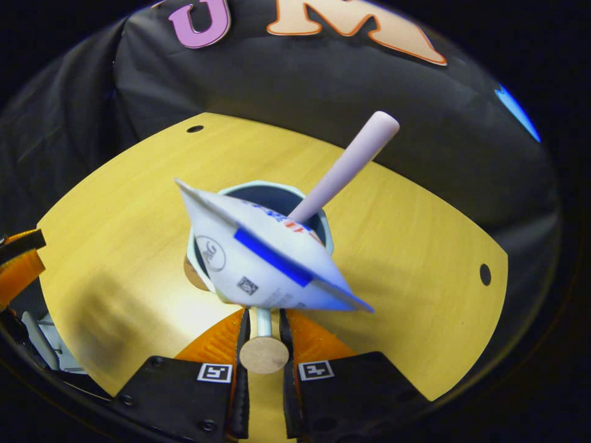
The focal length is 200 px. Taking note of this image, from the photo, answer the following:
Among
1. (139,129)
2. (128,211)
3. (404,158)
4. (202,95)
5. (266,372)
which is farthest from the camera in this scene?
(139,129)

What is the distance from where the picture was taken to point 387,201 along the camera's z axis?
0.33 metres

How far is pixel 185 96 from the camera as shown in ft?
1.48

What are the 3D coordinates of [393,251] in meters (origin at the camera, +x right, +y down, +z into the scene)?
(0.147, 0.049, 0.264)

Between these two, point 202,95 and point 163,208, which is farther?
point 202,95

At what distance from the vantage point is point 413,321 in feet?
0.64

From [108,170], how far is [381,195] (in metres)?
0.66

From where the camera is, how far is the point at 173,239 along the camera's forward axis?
24.2 centimetres

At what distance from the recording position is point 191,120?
516mm

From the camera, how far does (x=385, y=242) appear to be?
273mm

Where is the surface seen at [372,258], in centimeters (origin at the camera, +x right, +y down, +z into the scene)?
(10.8, 5.7, 25.5)

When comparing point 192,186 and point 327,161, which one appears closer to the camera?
point 192,186

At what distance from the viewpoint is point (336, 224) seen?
0.29m

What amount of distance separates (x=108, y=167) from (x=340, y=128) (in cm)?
61.6

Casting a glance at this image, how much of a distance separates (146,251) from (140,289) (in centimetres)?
6.7

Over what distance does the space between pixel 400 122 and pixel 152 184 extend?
1.679 ft

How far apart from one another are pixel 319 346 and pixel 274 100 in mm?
510

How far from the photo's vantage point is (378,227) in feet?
0.95

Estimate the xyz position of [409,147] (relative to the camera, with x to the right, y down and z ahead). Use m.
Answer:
(0.247, -0.173, 0.338)

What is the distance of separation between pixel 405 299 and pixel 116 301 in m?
0.40

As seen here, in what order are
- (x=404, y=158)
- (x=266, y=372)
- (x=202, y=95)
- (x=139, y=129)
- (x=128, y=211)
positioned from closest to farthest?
(x=266, y=372)
(x=128, y=211)
(x=404, y=158)
(x=202, y=95)
(x=139, y=129)

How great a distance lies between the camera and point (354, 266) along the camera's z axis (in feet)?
0.80
